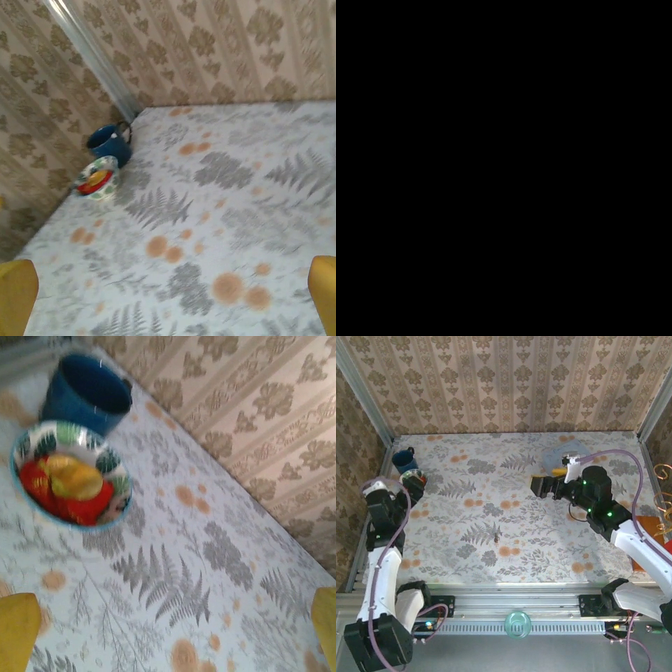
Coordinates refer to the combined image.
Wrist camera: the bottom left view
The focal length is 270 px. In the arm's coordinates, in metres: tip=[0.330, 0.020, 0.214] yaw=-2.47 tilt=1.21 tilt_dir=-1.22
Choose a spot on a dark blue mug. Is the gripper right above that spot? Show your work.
Dark blue mug: pixel (87, 388)
Spot straight below the gripper: (17, 663)
Offset right in the image ≈ -0.023 m, ignoring height (the point only appears right of the landing spot because of the viewpoint)
Offset up in the image ≈ 0.292 m
Image right, in the arm's axes = (cos(yaw), sin(yaw)) = (cos(-2.47), sin(-2.47)) = (-0.783, -0.622)
Image up, in the arm's axes = (-sin(yaw), cos(yaw)) = (0.622, -0.783)
Move = offset right * image right + offset up * image up = -0.023 * (-0.783, -0.622) + 0.292 * (0.622, -0.783) = (0.200, -0.214) m
Goal = tip + move = (0.330, 0.020) + (0.200, -0.214) = (0.530, -0.194) m
Distance to move = sqrt(0.200^2 + (-0.214)^2) = 0.293 m
Lined up (within 0.02 m)? 0.293 >= 0.02, so no
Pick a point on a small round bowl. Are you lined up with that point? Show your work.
Small round bowl: pixel (111, 465)
Spot straight below the gripper: (17, 663)
Offset right in the image ≈ 0.030 m
Offset up in the image ≈ 0.198 m
Image right, in the arm's axes = (cos(yaw), sin(yaw)) = (cos(-2.47), sin(-2.47)) = (-0.783, -0.622)
Image up, in the arm's axes = (-sin(yaw), cos(yaw)) = (0.622, -0.783)
Move = offset right * image right + offset up * image up = 0.030 * (-0.783, -0.622) + 0.198 * (0.622, -0.783) = (0.100, -0.174) m
Goal = tip + move = (0.330, 0.020) + (0.100, -0.174) = (0.430, -0.154) m
Distance to move = sqrt(0.100^2 + (-0.174)^2) = 0.201 m
Lined up (within 0.02 m)? 0.201 >= 0.02, so no
